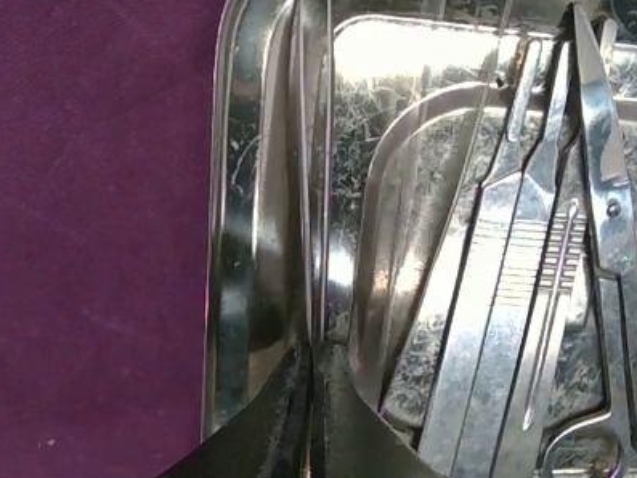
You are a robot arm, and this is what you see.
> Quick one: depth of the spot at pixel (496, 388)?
0.166 m
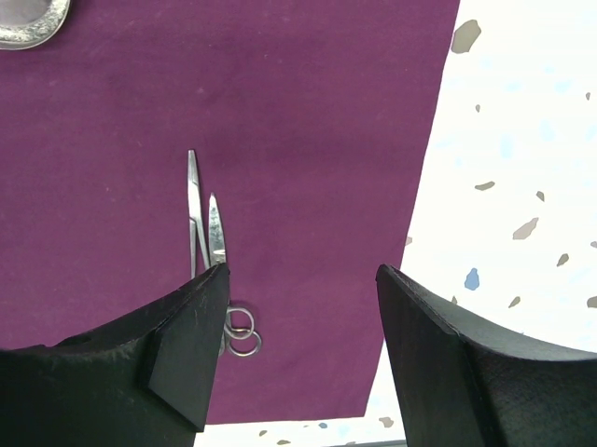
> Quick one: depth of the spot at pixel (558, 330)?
0.320 m
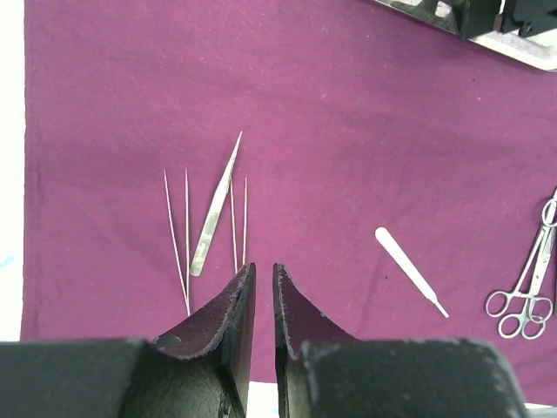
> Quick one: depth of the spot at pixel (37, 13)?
0.242 m
